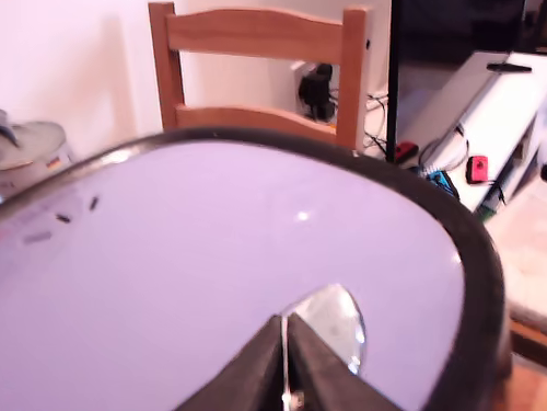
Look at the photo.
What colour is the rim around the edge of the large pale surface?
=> The rim is black.
Give me the depth of the surface at (536, 67). No need to be exact.
=> That's 130 cm.
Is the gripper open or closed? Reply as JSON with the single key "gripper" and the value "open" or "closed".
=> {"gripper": "closed"}
Is it the case that the surface at (468, 170) lies farther from the camera than the surface at (476, 129)? Return a boolean.
=> False
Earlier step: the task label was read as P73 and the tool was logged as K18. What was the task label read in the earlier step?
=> It was P73.
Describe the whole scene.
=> Dark gripper fingers reach in from the bottom, next to a shiny silver object over a large, pale lavender surface with a dark edge. Behind it are a wooden chair and a white wall, with a metal container at the left. On the right, a low white piece of furniture has small red and blue items and cables at its near end.
Please tell me the depth of the white low cabinet at (500, 95) as seen from the camera. No need to be exact.
=> I'd estimate 119 cm.
